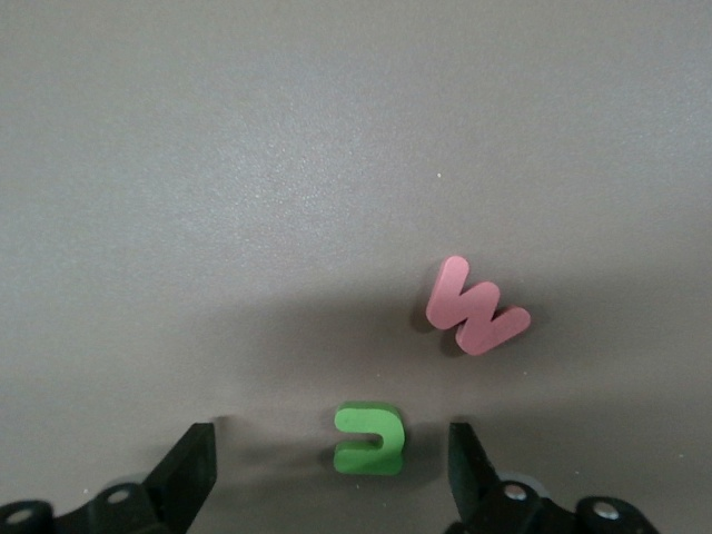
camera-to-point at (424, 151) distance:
152 mm
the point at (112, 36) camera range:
150 mm
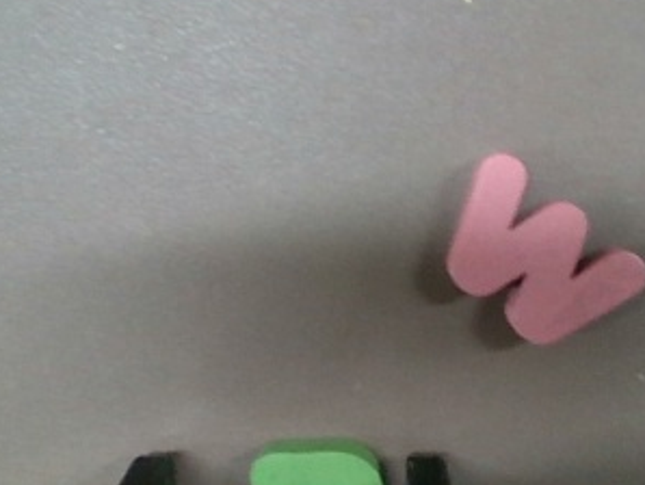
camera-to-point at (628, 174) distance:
154 mm
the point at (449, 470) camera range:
160 mm
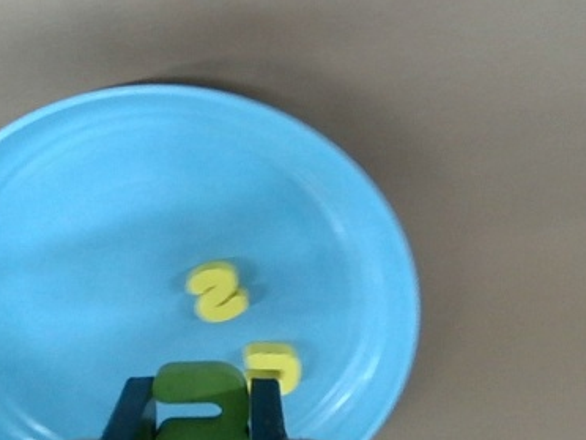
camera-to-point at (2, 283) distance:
234 mm
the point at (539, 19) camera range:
229 mm
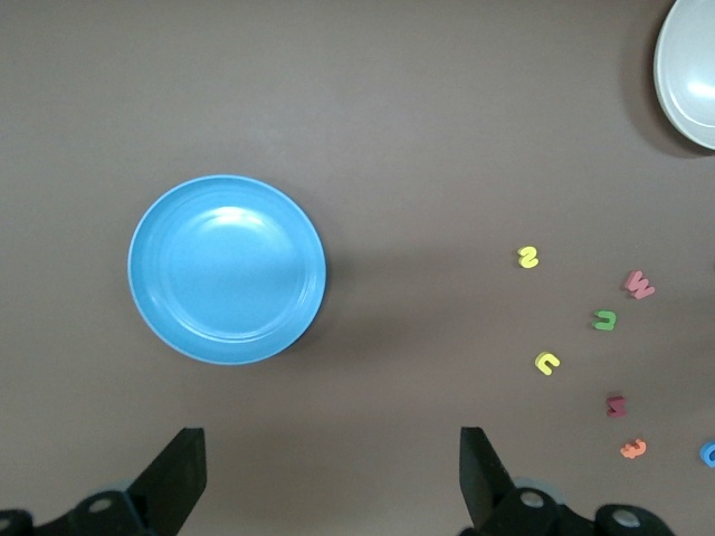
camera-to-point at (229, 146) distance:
441 mm
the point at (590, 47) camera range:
462 mm
